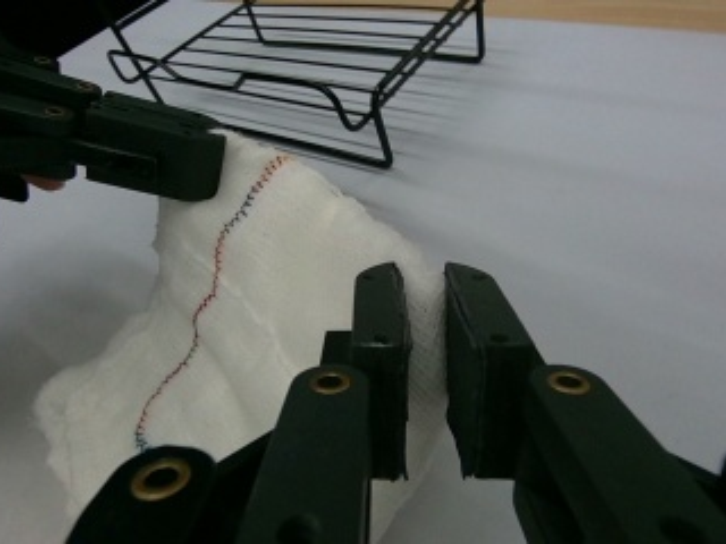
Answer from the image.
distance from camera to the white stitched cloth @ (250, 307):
14 centimetres
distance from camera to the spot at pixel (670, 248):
18 centimetres
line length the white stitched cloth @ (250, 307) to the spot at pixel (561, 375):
10 centimetres
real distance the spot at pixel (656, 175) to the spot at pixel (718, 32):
13 centimetres
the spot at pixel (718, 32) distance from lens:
26 centimetres
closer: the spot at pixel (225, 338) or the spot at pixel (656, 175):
the spot at pixel (225, 338)
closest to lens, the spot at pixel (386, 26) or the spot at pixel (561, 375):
the spot at pixel (561, 375)
